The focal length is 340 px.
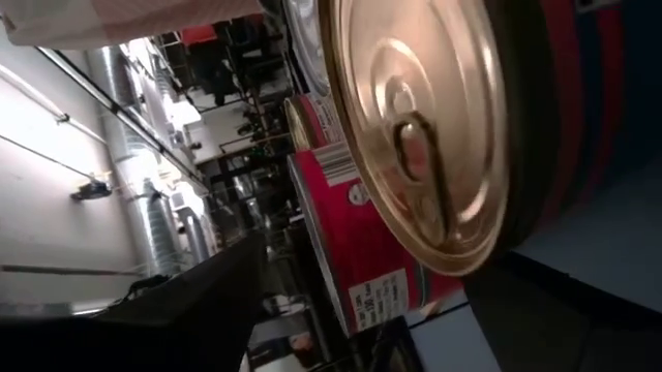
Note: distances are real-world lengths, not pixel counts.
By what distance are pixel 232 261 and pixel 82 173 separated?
4.632 meters

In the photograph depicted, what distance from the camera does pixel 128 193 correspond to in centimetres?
437.8

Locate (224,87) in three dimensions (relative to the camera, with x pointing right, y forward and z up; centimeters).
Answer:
(-149.4, 462.3, 138.2)

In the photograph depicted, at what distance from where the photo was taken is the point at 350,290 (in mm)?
113

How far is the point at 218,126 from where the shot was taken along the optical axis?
5.494 m

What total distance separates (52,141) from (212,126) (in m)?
2.271

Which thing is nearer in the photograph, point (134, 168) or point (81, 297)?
point (81, 297)

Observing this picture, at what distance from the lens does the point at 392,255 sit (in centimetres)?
11.3

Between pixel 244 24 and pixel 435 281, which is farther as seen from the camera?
pixel 244 24

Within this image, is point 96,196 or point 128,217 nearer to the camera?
point 96,196

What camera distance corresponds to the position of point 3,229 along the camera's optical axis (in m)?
2.686

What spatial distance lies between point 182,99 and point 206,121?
1.592 feet

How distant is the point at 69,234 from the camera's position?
10.993 ft

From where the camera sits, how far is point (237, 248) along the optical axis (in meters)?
0.090

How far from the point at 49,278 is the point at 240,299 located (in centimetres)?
389.6

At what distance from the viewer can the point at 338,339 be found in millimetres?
957

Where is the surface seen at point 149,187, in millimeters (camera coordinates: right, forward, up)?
(-2468, 4490, 0)
